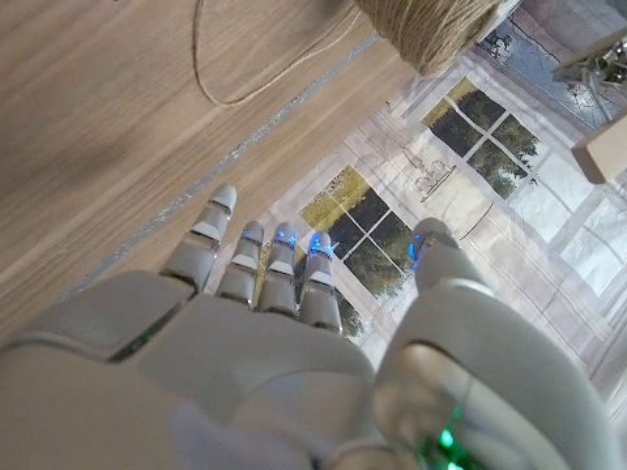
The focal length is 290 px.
The spool at <426, 25> or the point at <618, 238>: which one is nearer the camera?
=> The spool at <426, 25>
How much distance separates the camera from the point at <625, 368>?
=> 57.8 cm
What's the camera's distance to the point at <532, 293>?
=> 59.1 cm
Is the point at <421, 24> or the point at <298, 225> the nearer one?
=> The point at <421, 24>
From where this photo was taken, how far away is the point at <29, 280>?
=> 22.6 cm
What's the depth to the point at <5, 304>?
=> 22.6 cm
